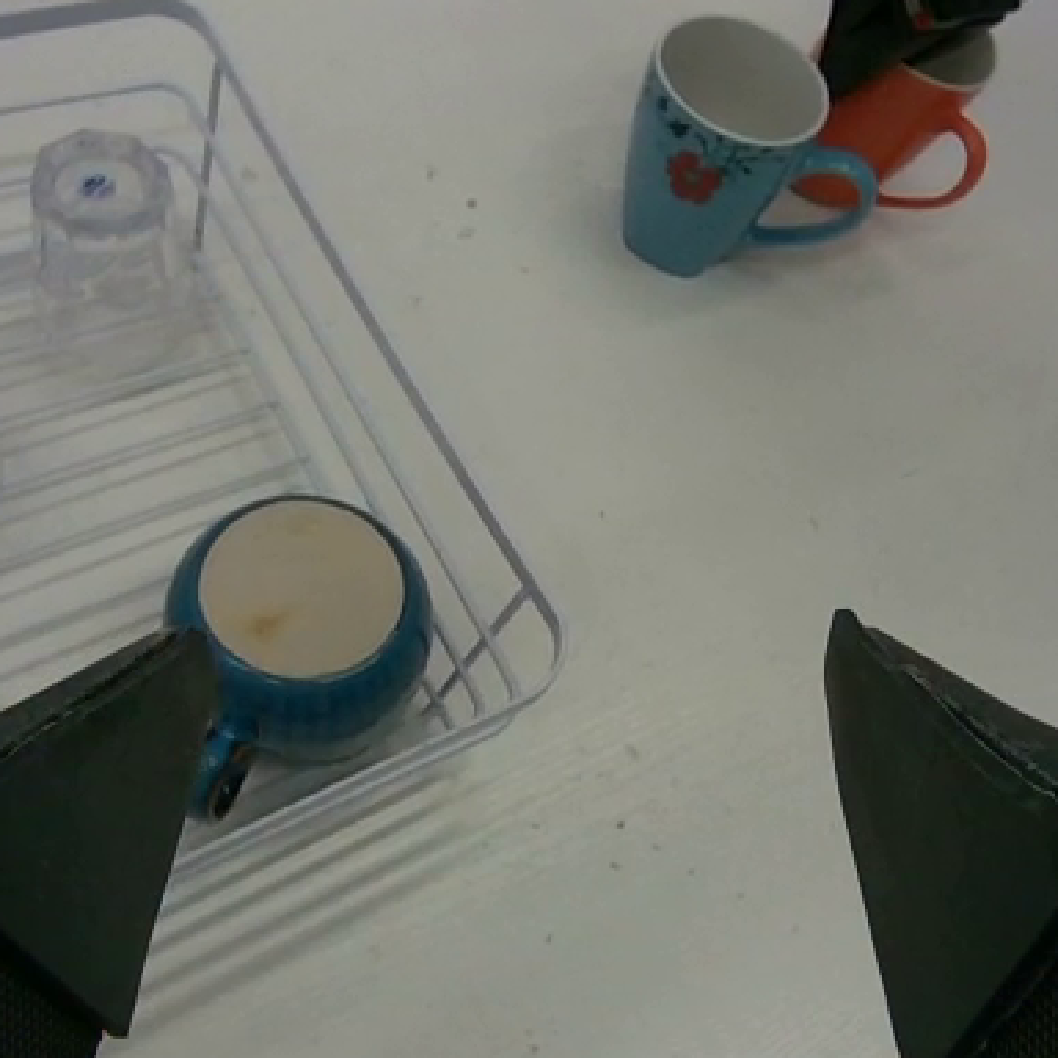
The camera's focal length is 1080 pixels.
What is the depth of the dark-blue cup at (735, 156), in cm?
49.8
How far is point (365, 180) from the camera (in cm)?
53.3
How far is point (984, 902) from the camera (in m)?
0.090
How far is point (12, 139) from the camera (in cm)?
49.8
